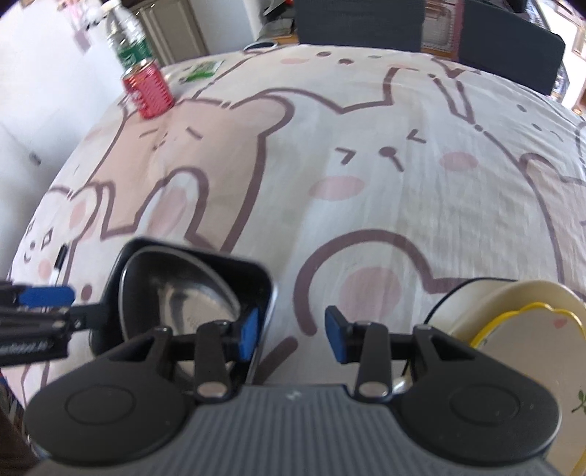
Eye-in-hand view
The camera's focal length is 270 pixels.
> Of the point at (442, 206) and the point at (116, 291), which lies nearer to the camera? Reply in plain English.
I'd say the point at (116, 291).
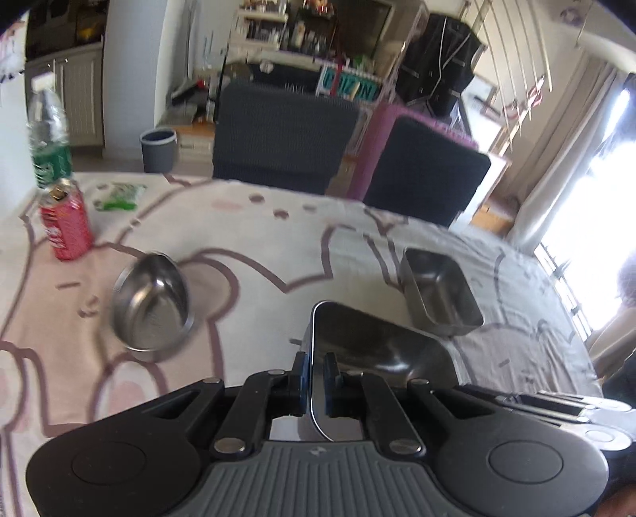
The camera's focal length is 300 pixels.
> Of the point at (444, 219) and the point at (518, 111), which lies nearer to the camera? Reply in plain English.
I'd say the point at (444, 219).
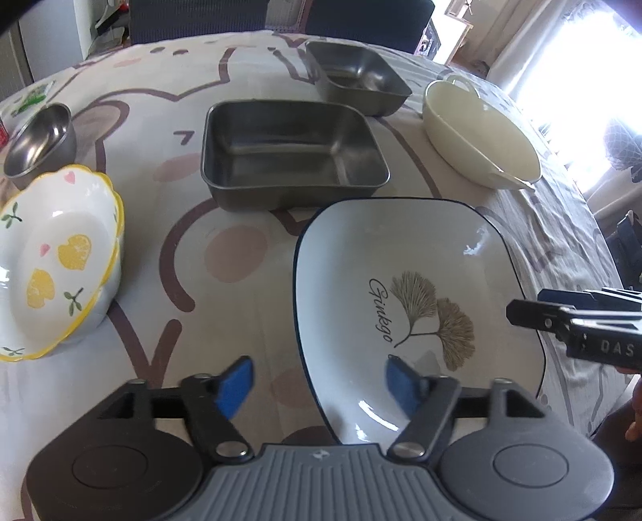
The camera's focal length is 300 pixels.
> Of the point at (257, 253) and the point at (96, 450), which lies nearer to the camera? Reply in plain English.
I'd say the point at (96, 450).
